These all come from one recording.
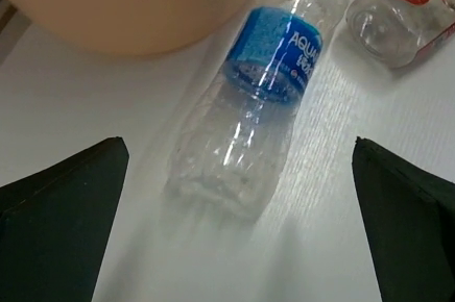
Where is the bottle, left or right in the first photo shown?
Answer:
right
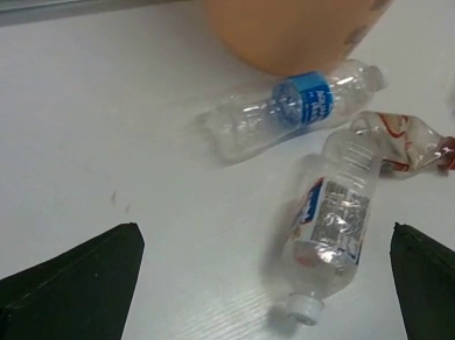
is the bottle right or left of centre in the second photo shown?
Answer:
right
